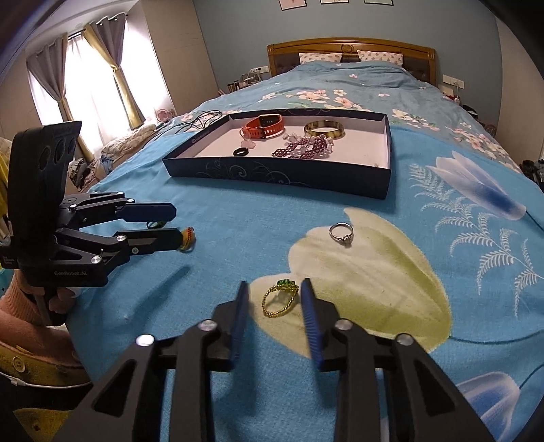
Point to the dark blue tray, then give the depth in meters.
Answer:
(282, 177), 0.201 meters

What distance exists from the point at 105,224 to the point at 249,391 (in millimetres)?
299

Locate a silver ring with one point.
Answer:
(342, 234)

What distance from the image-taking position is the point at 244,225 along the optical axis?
17.9 centimetres

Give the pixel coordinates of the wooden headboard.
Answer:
(350, 51)

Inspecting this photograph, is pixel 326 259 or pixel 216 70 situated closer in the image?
pixel 326 259

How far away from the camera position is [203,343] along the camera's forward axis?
6.6cm

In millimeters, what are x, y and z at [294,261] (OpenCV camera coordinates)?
(15, 18, 145)

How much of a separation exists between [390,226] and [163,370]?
17.2cm

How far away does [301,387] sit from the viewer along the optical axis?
8.8 centimetres

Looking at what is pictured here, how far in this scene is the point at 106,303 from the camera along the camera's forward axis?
145mm

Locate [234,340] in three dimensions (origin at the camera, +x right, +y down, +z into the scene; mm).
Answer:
(-15, 41, 74)

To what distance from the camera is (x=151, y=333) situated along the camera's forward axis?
0.401 ft

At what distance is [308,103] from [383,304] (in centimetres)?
63.7

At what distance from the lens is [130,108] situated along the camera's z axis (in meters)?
1.686

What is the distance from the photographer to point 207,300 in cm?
13.6

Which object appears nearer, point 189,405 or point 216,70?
point 189,405

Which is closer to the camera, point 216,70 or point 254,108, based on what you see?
point 254,108

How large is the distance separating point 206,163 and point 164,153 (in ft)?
0.650

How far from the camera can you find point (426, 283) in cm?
10.8

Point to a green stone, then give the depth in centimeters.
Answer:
(281, 296), 12.8 centimeters
